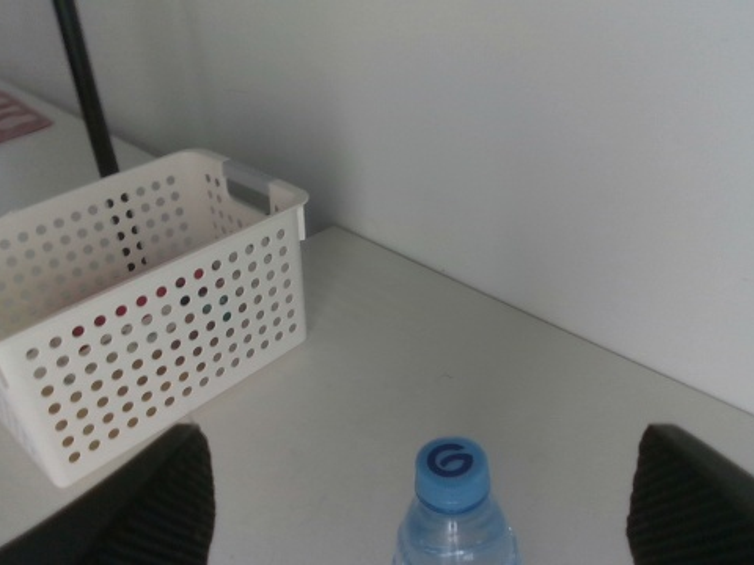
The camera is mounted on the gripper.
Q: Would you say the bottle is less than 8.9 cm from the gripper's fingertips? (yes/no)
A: No
